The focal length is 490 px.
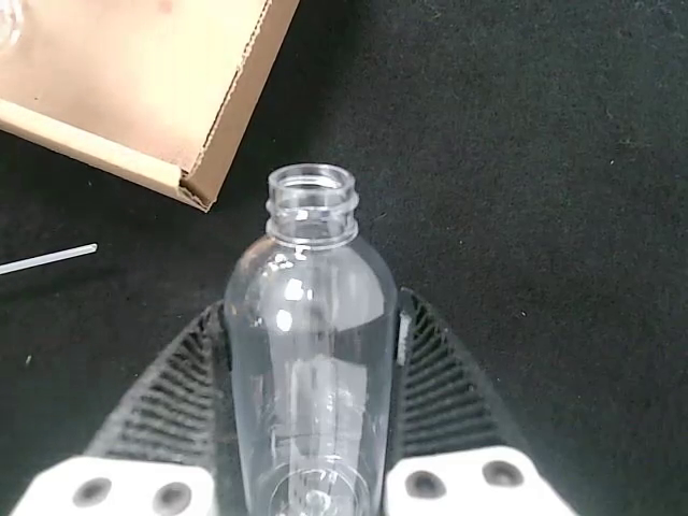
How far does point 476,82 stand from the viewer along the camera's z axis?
209mm

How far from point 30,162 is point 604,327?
246 millimetres

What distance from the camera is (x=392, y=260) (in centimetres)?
20.3

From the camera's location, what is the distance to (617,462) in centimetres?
20.0

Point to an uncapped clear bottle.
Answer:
[310, 290]

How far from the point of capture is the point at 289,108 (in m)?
0.205

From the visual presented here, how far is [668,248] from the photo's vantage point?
20.7cm

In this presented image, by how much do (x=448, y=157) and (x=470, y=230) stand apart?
3.2cm

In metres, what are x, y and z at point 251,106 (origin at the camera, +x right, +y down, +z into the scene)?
(-0.033, -0.056, 0.187)

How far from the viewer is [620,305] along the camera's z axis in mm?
205

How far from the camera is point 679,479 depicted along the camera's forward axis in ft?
0.657

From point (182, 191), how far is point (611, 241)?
0.568 feet

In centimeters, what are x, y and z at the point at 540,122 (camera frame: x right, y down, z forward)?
(8.6, -5.6, 20.9)

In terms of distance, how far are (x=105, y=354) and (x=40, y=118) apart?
3.69 inches

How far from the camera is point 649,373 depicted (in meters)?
0.203
